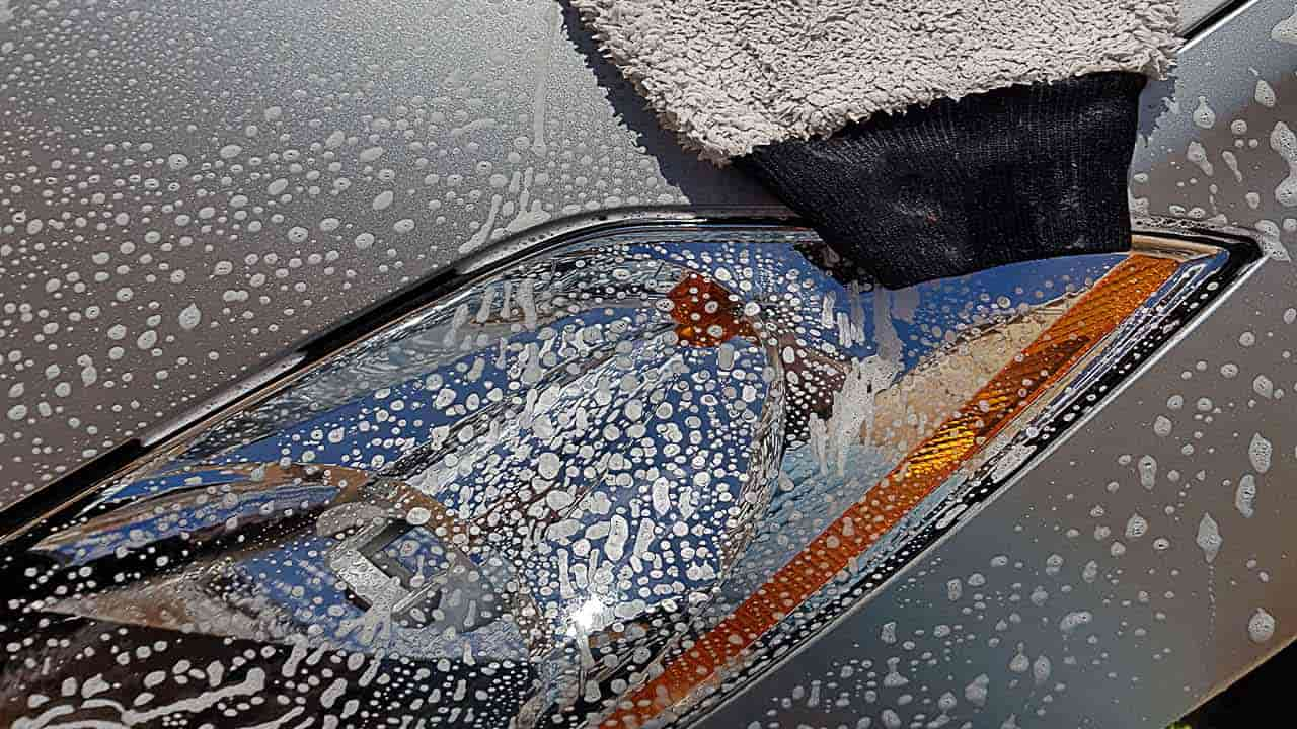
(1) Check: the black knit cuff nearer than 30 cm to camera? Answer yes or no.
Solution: no
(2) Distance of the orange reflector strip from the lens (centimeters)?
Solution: 40.3
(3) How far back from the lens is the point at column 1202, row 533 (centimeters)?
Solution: 42.5
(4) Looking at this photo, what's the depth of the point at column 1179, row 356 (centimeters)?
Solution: 42.6
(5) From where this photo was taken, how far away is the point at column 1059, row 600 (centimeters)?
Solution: 41.5
